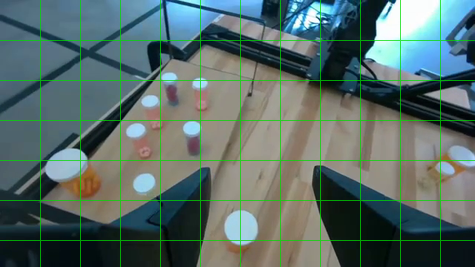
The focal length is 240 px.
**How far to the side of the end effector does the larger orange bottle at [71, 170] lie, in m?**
left 0.22

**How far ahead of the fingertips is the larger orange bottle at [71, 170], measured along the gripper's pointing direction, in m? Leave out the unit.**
0.17

